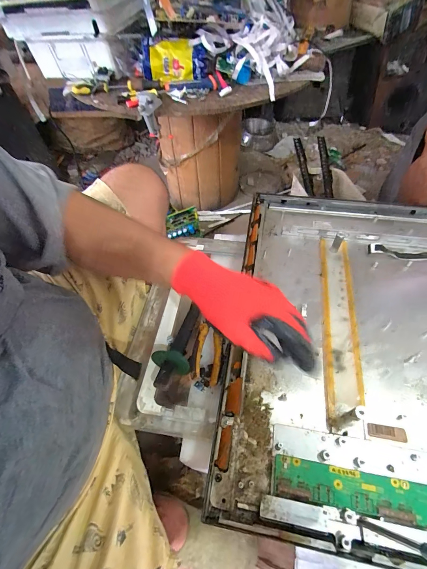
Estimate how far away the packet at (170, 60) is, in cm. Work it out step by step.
Endpoints: (141, 60), (207, 60)
Physical size ≈ 15.7 cm
Size in the image = 207 - 141 = 66 px
Focal length ≈ 280 px
Depth = focal length × physical size / size in the image = 280 × 15.7 / 66 = 66.6 cm
